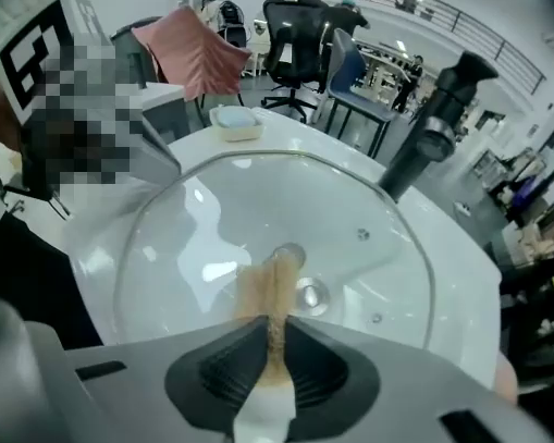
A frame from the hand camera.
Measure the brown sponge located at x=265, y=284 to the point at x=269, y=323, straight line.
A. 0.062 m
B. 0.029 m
B. 0.029 m
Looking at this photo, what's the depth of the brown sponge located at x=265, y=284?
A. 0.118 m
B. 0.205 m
A. 0.118 m
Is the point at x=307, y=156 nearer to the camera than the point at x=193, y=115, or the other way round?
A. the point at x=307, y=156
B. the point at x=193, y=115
A. the point at x=307, y=156
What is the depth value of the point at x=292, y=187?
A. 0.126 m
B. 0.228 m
B. 0.228 m
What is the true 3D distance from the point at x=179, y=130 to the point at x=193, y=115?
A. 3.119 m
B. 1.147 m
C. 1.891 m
B. 1.147 m
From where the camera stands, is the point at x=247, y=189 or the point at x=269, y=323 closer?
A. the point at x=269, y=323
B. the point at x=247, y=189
A. the point at x=269, y=323
